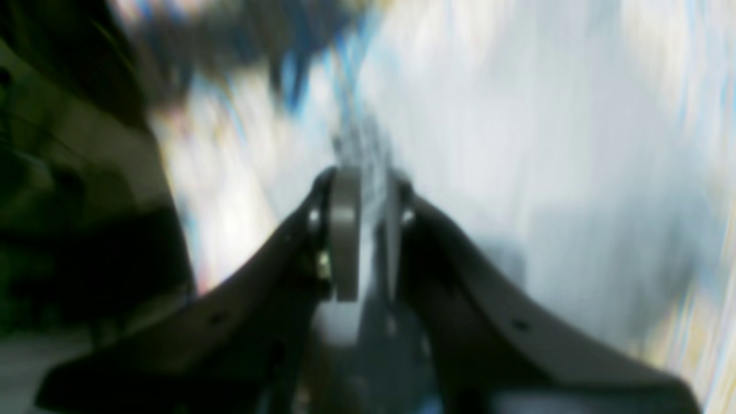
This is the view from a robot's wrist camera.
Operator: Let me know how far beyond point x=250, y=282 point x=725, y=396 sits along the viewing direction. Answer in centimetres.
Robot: Approximately 11.5 centimetres
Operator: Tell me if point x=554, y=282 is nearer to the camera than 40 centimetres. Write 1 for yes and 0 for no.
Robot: 1
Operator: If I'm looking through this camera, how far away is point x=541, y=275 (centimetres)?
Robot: Approximately 19.5 centimetres
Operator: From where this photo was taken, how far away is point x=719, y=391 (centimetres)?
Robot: Approximately 18.4 centimetres
